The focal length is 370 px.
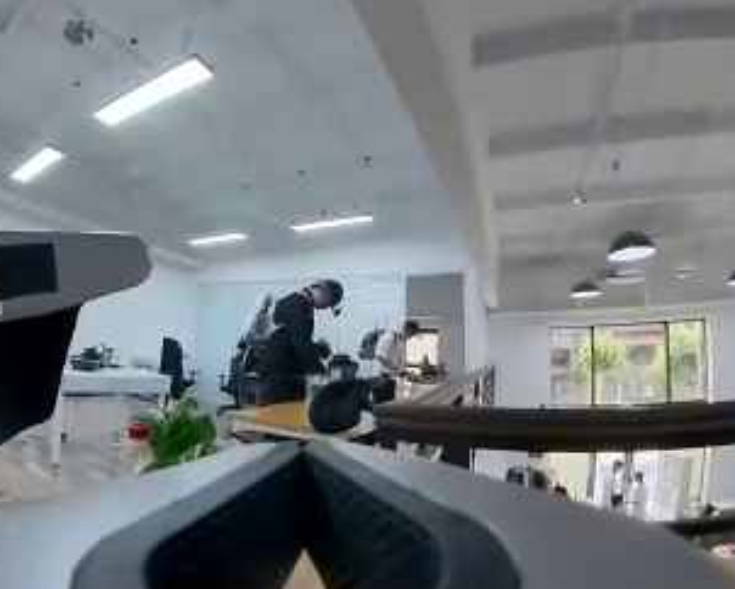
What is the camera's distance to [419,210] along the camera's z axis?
19.313 feet

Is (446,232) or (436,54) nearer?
(436,54)

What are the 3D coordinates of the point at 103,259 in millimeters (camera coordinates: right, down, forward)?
(-138, -17, 161)

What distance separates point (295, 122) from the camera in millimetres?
3943

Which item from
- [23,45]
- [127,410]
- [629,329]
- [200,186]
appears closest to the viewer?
[23,45]

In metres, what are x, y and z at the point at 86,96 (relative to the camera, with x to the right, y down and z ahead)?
(-3.050, -2.190, 2.968)

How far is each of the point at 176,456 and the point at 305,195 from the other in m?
5.76

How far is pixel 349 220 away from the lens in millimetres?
4987

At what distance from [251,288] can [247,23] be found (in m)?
4.33

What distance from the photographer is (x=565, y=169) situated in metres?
4.63

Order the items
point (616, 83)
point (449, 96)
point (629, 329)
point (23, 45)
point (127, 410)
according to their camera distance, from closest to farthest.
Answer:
point (449, 96), point (23, 45), point (616, 83), point (127, 410), point (629, 329)

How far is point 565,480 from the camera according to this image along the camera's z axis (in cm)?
688.3

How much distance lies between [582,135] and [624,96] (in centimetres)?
70.8

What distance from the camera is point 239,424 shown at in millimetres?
1883

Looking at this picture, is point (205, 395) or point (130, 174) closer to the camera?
point (130, 174)

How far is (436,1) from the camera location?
2384 mm

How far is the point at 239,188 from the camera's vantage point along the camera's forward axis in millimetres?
5581

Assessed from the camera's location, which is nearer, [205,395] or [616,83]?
[616,83]

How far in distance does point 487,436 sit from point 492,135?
14.126 feet

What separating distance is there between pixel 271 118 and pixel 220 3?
1615 millimetres

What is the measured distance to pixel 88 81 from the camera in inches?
108.75

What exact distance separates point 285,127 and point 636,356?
7.44 m

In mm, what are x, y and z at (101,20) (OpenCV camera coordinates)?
(-2180, -2325, 2094)
